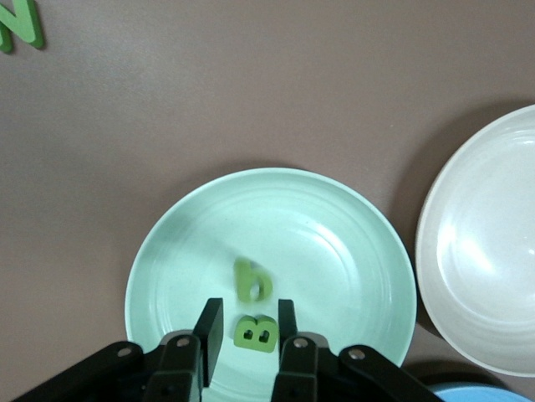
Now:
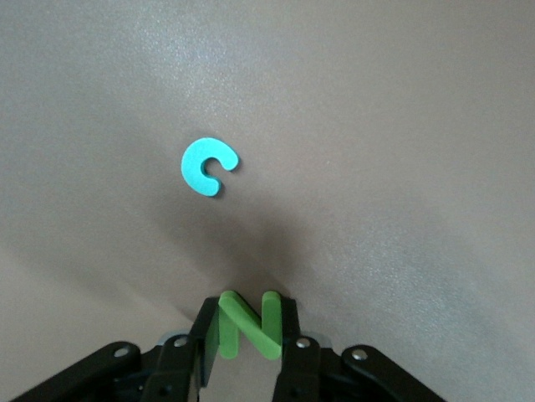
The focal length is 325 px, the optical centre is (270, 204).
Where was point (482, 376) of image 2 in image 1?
[242, 24]
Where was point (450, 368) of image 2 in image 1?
[215, 23]
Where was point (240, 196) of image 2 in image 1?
out of view
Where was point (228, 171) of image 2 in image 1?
out of view
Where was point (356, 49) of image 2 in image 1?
out of view
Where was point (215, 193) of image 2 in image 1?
out of view
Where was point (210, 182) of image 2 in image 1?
out of view
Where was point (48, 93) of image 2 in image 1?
out of view
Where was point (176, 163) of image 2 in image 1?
out of view
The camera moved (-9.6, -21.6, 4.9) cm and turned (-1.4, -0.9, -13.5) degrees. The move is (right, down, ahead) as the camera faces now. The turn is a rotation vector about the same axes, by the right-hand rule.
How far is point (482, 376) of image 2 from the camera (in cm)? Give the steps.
Same point in image 1: (242, 24)
Lens distortion: small
Without the rotation = (242, 24) rotated by (1.4, 0.9, 13.5) degrees = (291, 13)
Parallax in y = 13 - 376 = -363 px
Pixels from centre = 13 - 204 = -191 px
Depth = (focal length * move down - pixels from centre * move ahead) / parallax = (325 * (-21.6) - (-191) * 4.9) / (-363) = (-7020 - (-935.9)) / (-363) = -6084.1 / (-363) = 16.8 cm
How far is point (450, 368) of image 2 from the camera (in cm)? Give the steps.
Same point in image 1: (215, 23)
Lens distortion: small
Without the rotation = (215, 23) rotated by (1.4, 0.9, 13.5) degrees = (265, 5)
Parallax in y = 5 - 368 = -363 px
Pixels from centre = 5 - 204 = -199 px
Depth = (focal length * move down - pixels from centre * move ahead) / parallax = (325 * (-21.6) - (-199) * 4.9) / (-363) = (-7020 - (-975.1)) / (-363) = -6044.9 / (-363) = 16.7 cm
